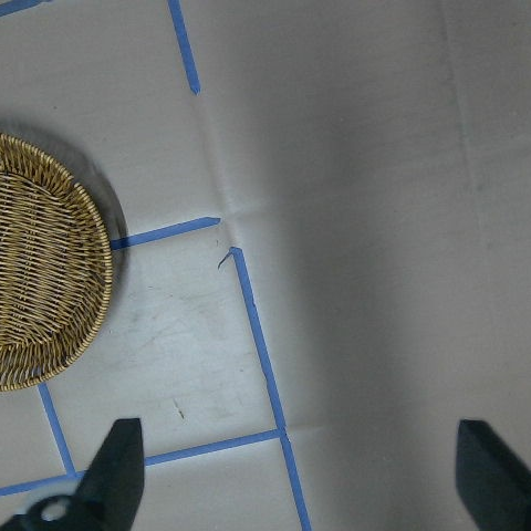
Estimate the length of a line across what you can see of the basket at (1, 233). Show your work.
Real span ≈ 24.4 cm
Opposite edges: (1, 133), (1, 389)
Span in pixels = 389 - 133 = 256 px
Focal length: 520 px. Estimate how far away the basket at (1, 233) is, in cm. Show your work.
Depth = focal length * real span / span in pixels = 520 * 24.4 / 256 = 49.6 cm
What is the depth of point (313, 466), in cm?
55.5
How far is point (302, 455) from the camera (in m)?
0.552
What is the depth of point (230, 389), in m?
0.537
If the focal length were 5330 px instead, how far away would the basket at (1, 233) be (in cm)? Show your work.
Depth = focal length * real span / span in pixels = 5330 * 24.4 / 256 = 508.0 cm
